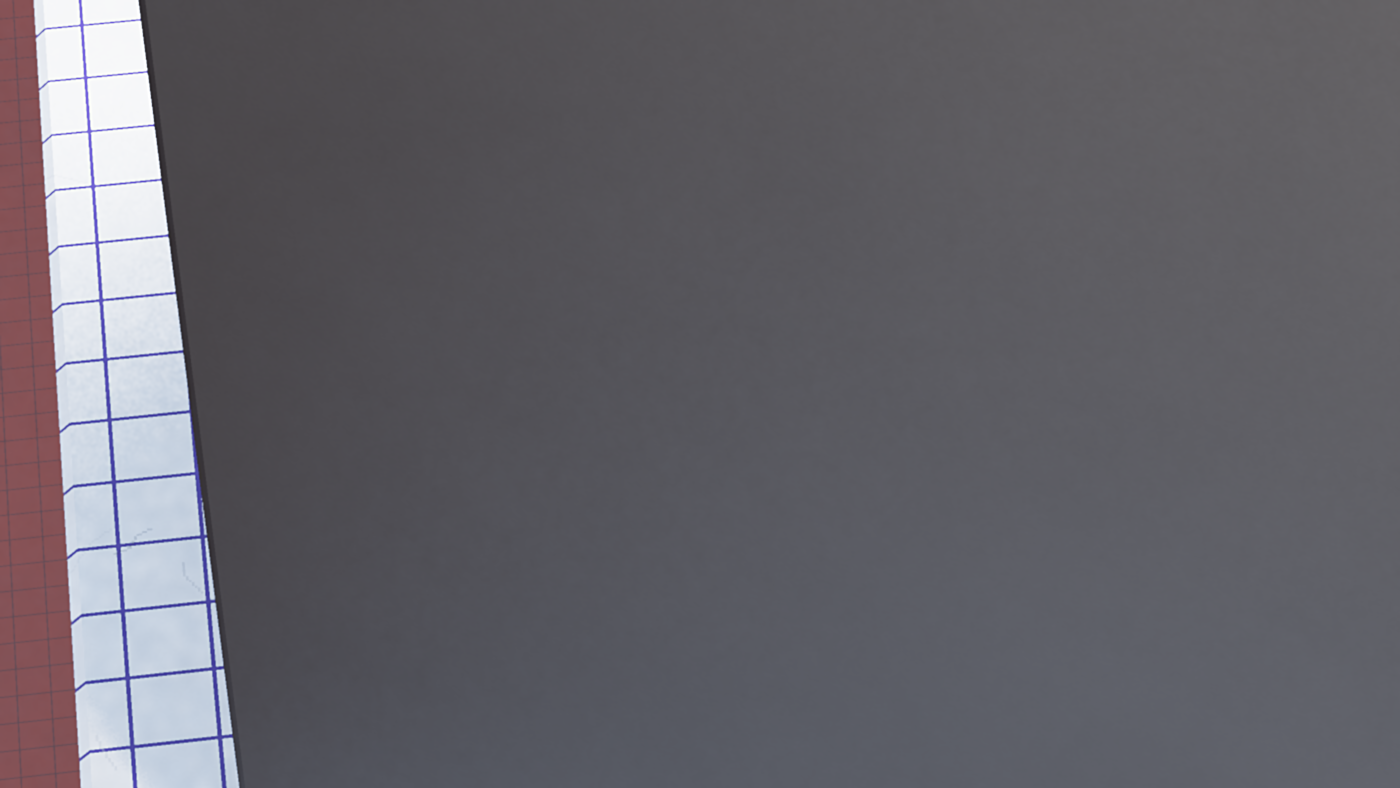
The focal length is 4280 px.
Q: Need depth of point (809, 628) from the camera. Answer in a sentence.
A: Relative to the camera, point (809, 628) sits at a depth of 24.2 inches.
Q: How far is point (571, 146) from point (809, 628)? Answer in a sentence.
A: Point (571, 146) and point (809, 628) are 3.7 inches apart.
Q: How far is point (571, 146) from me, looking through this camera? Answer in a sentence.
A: The scene depth at point (571, 146) is 21.9 inches.
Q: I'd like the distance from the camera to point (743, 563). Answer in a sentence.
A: Point (743, 563) appears at a camera distance of 24.0 inches.
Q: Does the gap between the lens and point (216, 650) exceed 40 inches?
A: No.
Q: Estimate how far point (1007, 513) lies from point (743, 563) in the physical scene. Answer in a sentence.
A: Going straight from point (743, 563) to point (1007, 513) covers 1.8 inches.
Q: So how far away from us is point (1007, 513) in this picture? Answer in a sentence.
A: Along the camera's viewing axis, point (1007, 513) is 22.9 inches out.
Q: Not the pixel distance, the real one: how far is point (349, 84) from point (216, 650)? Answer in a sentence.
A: The straight-line distance between point (349, 84) and point (216, 650) is 8.9 inches.
